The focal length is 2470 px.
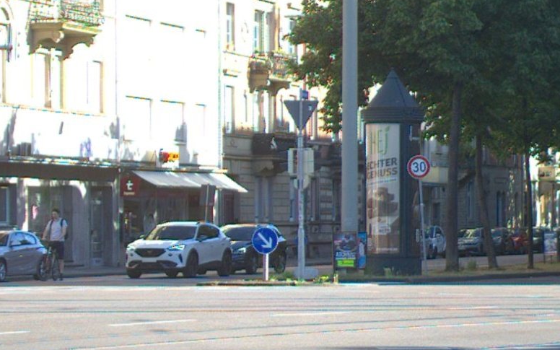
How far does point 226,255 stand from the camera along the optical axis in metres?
66.9

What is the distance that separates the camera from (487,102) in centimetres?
7336

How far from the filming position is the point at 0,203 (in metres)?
76.8

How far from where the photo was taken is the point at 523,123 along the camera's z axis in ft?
250

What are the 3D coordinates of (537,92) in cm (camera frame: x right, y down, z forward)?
(774, -245, 7406)

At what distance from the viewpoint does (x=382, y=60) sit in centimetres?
6993

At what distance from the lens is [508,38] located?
7156cm

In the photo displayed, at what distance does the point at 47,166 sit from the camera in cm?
8002

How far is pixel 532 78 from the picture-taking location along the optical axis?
224ft

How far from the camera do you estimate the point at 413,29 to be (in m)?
68.2
